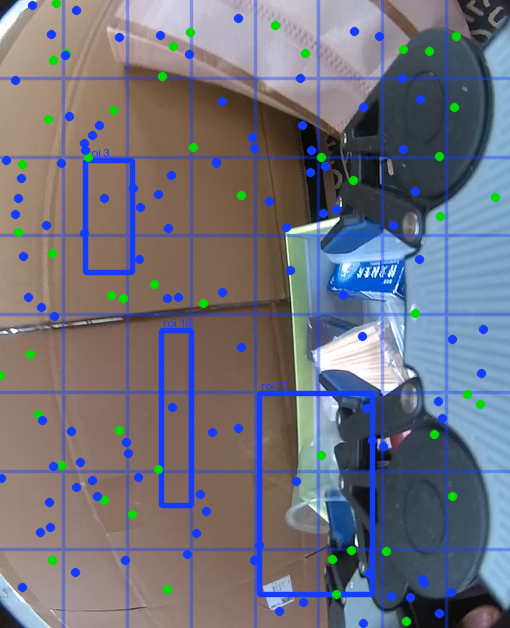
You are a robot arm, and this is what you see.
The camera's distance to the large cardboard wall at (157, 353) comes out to 11.4 in.
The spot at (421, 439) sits 1.9 in from the camera.
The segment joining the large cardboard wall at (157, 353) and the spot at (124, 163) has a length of 8.5 in.
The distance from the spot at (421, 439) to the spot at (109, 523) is 14.2 in.
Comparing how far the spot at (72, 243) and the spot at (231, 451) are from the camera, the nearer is the spot at (72, 243).
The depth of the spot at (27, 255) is 9.0 in.
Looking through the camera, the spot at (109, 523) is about 9.7 in away.
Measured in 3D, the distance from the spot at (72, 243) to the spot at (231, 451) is 11.4 in.
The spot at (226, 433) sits 12.3 in from the camera.
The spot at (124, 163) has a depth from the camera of 10.7 in.
